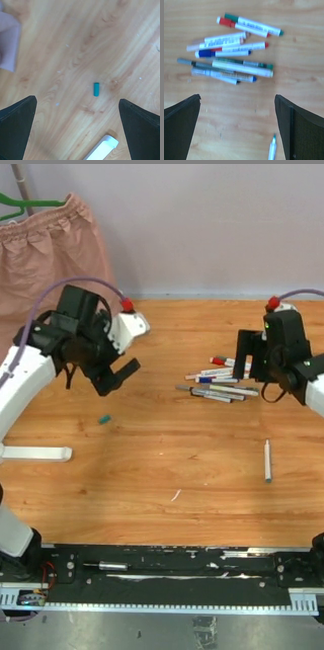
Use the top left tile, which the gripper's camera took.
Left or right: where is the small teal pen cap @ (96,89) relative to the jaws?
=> right
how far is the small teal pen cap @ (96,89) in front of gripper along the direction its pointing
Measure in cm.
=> 11.3 cm
